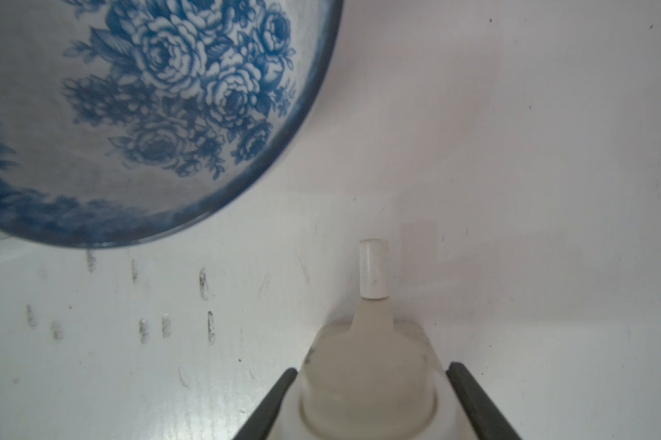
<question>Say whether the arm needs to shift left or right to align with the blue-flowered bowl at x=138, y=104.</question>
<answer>left</answer>
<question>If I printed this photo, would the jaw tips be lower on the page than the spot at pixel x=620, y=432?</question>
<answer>no</answer>
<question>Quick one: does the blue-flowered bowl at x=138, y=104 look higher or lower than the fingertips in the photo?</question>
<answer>higher</answer>
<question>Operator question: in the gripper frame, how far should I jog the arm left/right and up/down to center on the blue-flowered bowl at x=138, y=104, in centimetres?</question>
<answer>8.1 cm left; 8.1 cm up</answer>
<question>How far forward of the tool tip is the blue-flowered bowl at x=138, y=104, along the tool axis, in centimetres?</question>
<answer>~4.5 cm</answer>
